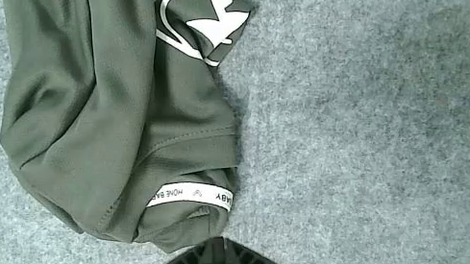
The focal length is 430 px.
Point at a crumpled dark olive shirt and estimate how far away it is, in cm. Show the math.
Location: (109, 88)
Edge pixels: (5, 98), (225, 98)
Size in the image = 225 - 5 = 220 px
Physical size ≈ 11.3 cm
Distance from the camera = focal length * physical size / size in the image = 430 * 11.3 / 220 = 22.1 cm
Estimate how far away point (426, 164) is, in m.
0.236
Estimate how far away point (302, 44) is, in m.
0.237
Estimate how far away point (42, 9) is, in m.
0.217
